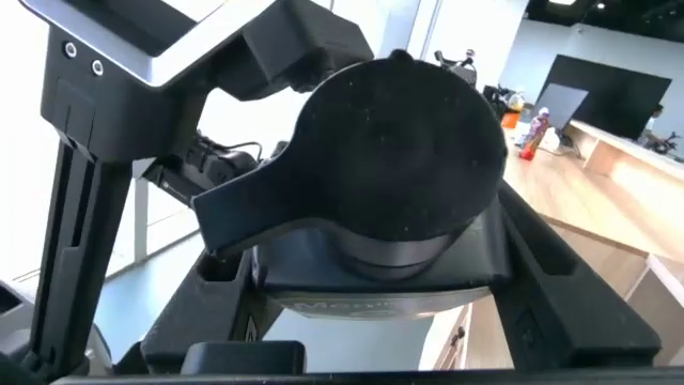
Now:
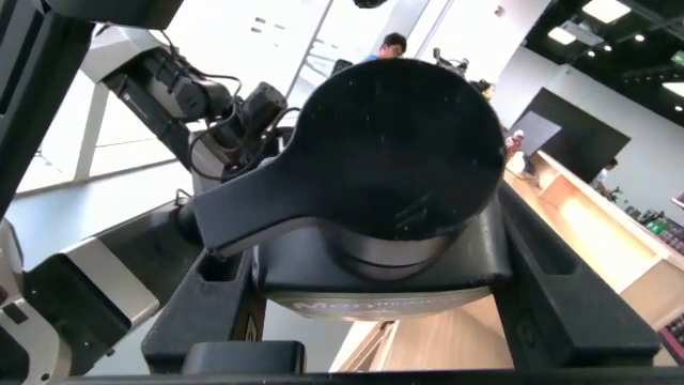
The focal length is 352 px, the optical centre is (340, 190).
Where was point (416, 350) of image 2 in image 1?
[494, 358]
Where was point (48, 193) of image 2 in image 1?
[118, 277]
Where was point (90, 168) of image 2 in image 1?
[146, 247]
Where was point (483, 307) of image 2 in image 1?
hidden
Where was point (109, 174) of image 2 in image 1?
[162, 249]
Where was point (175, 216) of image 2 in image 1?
hidden
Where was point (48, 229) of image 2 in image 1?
[122, 312]
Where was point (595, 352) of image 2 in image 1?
on the gripper
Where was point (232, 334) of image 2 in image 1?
on the gripper
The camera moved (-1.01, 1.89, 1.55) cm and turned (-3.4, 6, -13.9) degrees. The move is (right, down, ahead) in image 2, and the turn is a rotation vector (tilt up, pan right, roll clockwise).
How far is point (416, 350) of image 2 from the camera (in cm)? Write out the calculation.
Same point in image 1: (494, 358)
Lens distortion: small
Without the rotation = (494, 358) rotated by (3.4, -6, 13.9) degrees = (410, 354)
Disparity in x = 410 - 416 = -6 px, too small to triangulate
Depth by eye: about 80.2 cm
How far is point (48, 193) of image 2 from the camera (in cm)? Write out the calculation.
Same point in image 1: (118, 277)
Lens distortion: small
Without the rotation = (118, 277) rotated by (3.4, -6, 13.9) degrees = (52, 197)
Disparity in x = 52 - 48 = 4 px, too small to triangulate
Depth by eye: about 118.7 cm
